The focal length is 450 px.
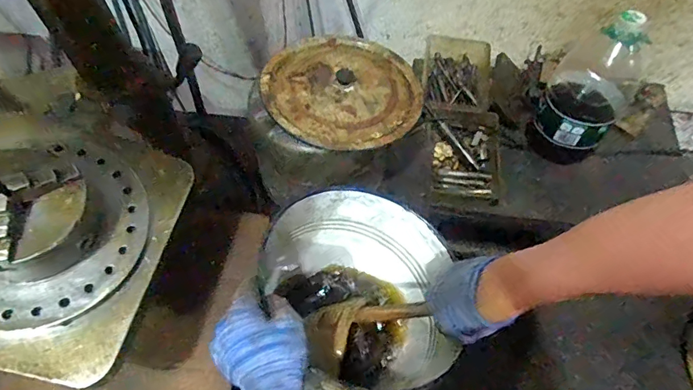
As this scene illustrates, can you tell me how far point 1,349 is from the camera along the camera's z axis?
426mm

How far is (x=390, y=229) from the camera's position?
0.59 meters

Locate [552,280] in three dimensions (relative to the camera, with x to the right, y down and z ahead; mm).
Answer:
(161, 67, 347)

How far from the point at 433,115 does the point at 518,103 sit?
0.24 m

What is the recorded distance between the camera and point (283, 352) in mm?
376

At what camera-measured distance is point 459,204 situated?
1.05m

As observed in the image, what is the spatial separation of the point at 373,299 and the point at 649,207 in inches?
15.76

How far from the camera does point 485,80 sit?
3.955 ft

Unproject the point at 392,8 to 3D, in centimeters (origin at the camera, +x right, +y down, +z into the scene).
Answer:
(13.8, -55.6, 132.8)

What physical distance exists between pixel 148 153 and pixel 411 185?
670mm

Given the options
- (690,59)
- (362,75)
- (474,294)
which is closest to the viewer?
(474,294)

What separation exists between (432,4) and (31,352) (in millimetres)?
1237

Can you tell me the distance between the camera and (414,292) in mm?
612

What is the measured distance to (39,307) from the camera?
438 mm

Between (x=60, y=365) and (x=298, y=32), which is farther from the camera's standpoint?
(x=298, y=32)

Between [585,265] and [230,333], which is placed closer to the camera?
[585,265]

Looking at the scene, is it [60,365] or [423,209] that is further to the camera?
[423,209]

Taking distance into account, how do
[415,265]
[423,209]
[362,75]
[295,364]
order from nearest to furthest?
[295,364], [415,265], [362,75], [423,209]

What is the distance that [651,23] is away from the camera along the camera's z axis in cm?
125.9

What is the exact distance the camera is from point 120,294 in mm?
467

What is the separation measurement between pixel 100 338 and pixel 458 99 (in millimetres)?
996

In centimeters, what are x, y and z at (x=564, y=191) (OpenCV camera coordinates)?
(54.4, -0.8, 111.3)

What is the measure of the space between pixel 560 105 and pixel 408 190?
417 mm
